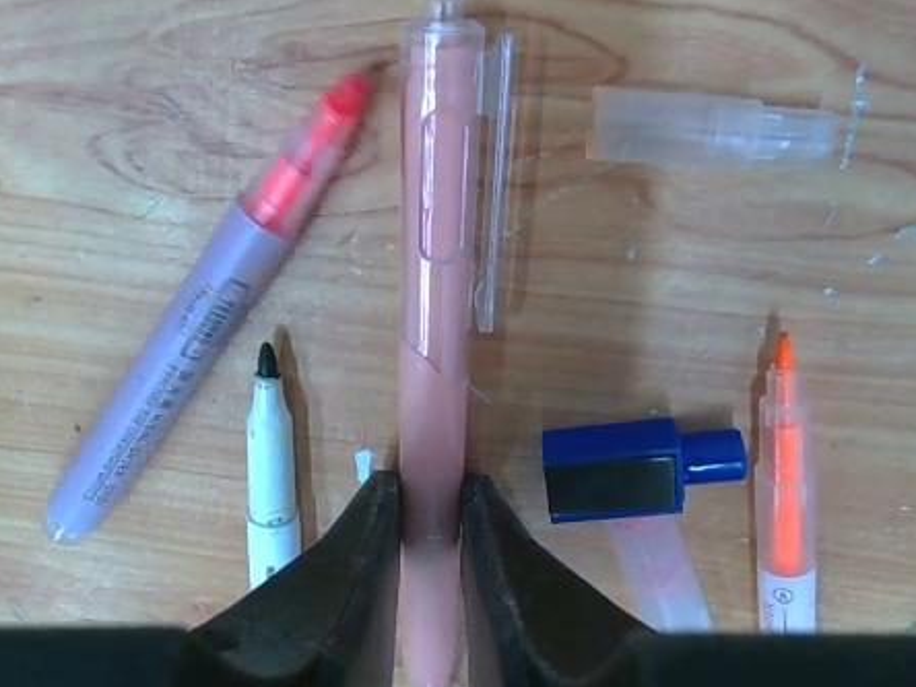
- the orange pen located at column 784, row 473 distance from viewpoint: 5 in
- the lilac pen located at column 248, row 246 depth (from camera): 5 in
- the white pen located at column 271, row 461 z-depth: 6 in
